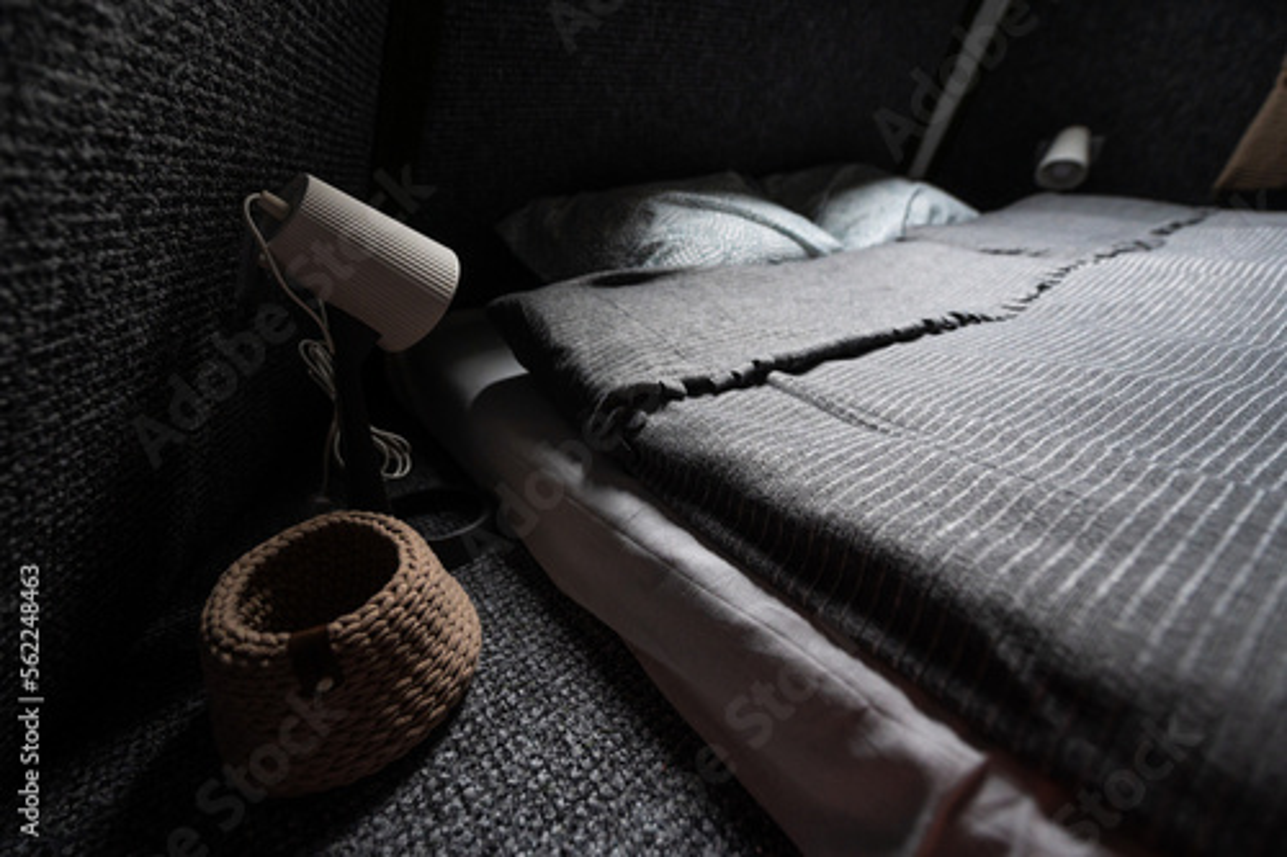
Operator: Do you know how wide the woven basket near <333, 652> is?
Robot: approx. 20 centimeters
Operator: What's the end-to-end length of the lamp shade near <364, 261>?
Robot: approx. 15 centimeters
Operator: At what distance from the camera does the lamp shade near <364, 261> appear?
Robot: approx. 49 centimeters
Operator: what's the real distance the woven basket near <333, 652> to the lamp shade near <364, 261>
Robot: approx. 27 centimeters
